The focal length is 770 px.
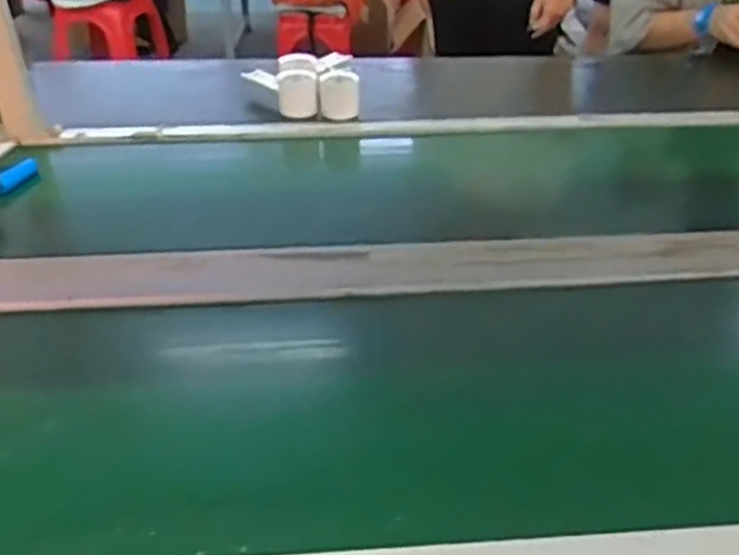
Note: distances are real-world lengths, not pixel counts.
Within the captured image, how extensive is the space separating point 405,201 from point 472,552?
1.06 meters

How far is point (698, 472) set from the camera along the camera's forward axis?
1163mm

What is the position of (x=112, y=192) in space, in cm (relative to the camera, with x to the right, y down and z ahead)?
(-38.4, -12.7, 115.2)

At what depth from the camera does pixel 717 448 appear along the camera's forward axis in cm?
111.2

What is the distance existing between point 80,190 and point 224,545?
77.1cm

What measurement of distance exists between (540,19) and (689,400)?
1.31 meters

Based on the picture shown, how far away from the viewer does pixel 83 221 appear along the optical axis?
1.17 m

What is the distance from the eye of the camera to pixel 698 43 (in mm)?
1619

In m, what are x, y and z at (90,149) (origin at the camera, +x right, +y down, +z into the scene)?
(-0.406, -0.186, 1.122)

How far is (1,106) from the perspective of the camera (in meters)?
1.09

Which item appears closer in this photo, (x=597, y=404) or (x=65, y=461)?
(x=65, y=461)

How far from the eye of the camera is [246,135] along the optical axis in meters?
1.17

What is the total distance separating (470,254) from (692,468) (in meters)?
0.61

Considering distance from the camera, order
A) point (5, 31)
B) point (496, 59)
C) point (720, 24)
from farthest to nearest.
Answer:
point (496, 59) > point (720, 24) > point (5, 31)

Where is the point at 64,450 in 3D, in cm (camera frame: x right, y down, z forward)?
(-23.4, 13.2, 59.2)

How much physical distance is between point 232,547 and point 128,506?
0.290 ft

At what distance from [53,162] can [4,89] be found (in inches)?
4.59

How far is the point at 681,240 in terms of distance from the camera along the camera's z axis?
82.1 centimetres

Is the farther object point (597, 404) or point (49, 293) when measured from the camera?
point (597, 404)

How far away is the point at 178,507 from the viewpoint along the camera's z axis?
556 mm

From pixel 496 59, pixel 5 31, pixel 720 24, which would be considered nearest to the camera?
pixel 5 31

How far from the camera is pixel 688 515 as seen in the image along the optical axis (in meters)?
1.23

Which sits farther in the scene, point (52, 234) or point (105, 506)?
point (52, 234)
